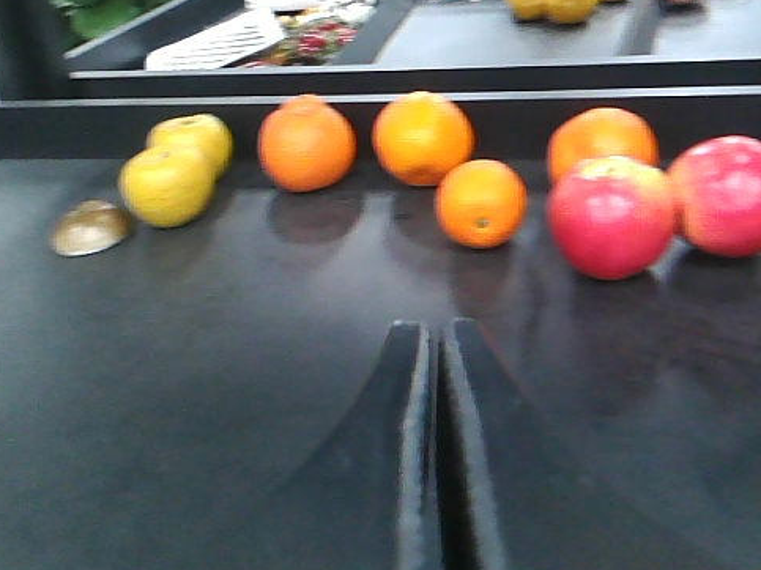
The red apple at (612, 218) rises 0.081 metres from the shelf.
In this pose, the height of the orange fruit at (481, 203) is 0.065 metres.
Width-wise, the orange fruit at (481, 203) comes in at 0.075 metres.
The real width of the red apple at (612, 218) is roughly 0.091 metres.
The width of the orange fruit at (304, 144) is 0.094 metres.
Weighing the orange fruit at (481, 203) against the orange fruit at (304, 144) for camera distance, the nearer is the orange fruit at (481, 203).
